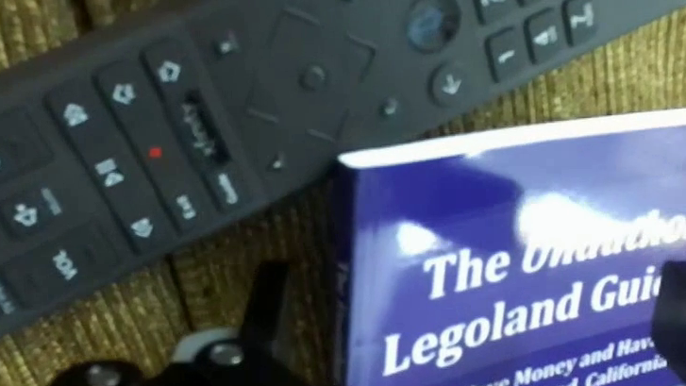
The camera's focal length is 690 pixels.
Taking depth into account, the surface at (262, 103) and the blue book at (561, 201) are 3.1 inches apart.
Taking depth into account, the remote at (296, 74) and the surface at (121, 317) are 2.7 inches apart.
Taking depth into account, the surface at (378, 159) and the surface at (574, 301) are 3.0 inches apart.
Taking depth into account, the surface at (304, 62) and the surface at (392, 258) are 1.8 inches apart.
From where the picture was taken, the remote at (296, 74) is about 5.3 inches away.
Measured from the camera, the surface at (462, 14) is 5.6 inches away.
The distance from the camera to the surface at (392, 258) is 5.8 inches.
